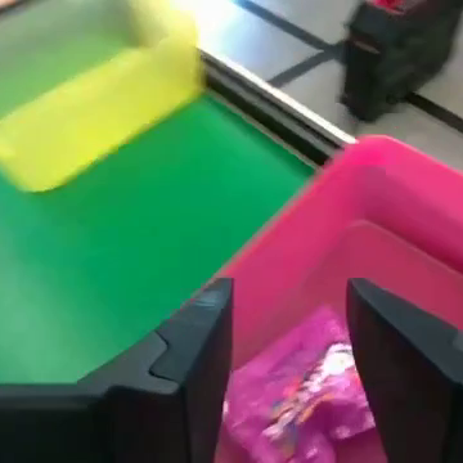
Prompt: After a 0.049m push forward along its pointing axis, is the end effector still shy of the magenta packet at column 299, row 385?
Response: Yes.

Prompt: on the wrist cam picture how far up or down is the magenta packet at column 299, row 385 from where the fingers aim
Response: Just 0.086m down.

